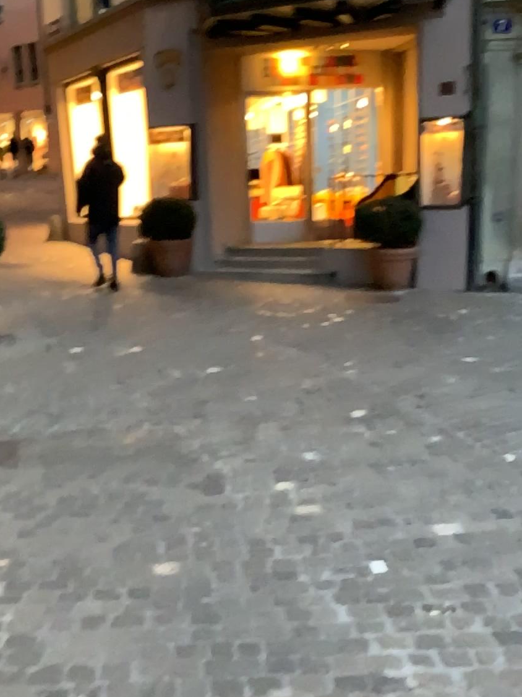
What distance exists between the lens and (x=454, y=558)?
3403 millimetres

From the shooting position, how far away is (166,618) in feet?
9.59

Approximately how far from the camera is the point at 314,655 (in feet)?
8.86

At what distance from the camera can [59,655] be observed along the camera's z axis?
2.68 m

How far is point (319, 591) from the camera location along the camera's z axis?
3.13 meters

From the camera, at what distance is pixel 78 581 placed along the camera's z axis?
3.18 metres

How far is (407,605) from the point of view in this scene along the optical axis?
3.03 m

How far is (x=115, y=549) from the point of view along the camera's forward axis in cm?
347
